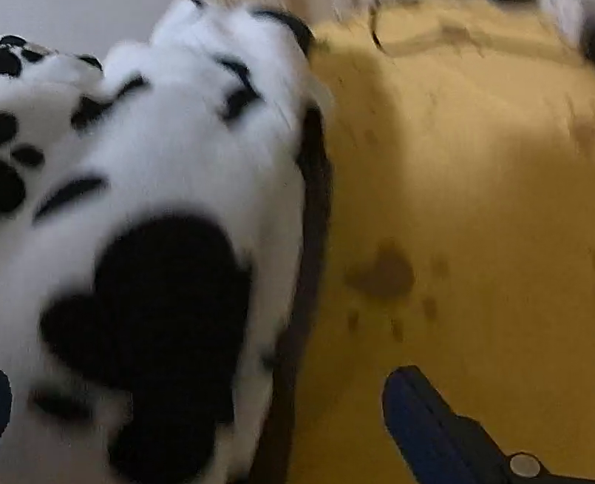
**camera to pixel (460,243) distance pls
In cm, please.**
26.0 centimetres.

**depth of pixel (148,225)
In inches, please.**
4.9 inches.

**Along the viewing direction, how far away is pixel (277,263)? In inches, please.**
6.4 inches.

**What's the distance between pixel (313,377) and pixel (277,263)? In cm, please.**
8.5 centimetres.

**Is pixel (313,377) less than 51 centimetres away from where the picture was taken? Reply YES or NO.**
YES.

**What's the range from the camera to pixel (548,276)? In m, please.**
0.241 metres.

